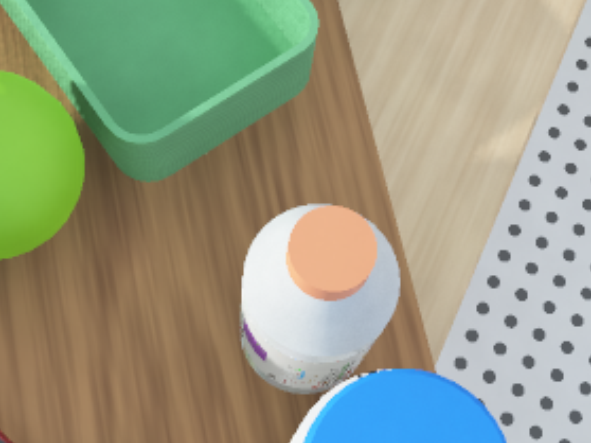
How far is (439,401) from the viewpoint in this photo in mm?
328

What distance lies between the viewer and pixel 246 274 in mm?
368

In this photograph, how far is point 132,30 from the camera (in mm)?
494

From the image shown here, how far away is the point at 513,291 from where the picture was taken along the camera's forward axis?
1.318m

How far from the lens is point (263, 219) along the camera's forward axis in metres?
0.471

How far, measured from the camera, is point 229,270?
46.2 centimetres

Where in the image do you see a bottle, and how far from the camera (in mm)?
(316,297), 341 mm
